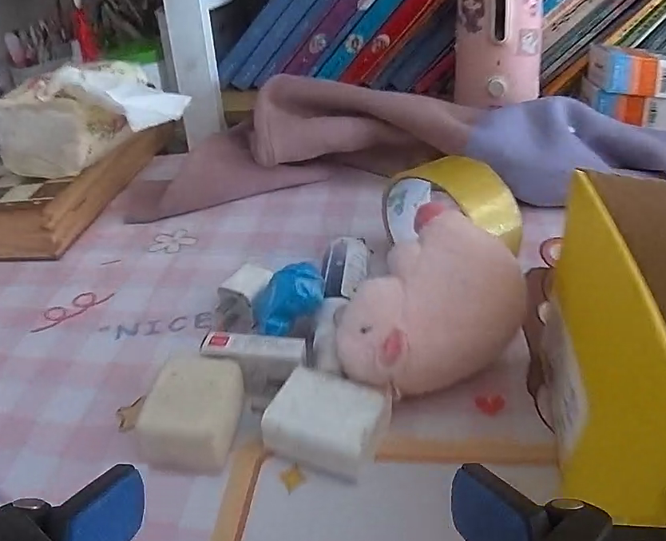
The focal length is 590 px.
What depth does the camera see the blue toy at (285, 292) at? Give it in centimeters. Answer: 33.6 cm
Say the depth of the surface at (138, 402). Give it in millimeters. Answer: 321 mm
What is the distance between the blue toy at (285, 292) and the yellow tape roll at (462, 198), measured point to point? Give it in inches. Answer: 4.6 in
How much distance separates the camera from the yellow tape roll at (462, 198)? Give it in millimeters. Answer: 344 mm
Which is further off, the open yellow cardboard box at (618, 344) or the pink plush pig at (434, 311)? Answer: The pink plush pig
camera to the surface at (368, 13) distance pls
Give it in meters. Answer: 0.605 m
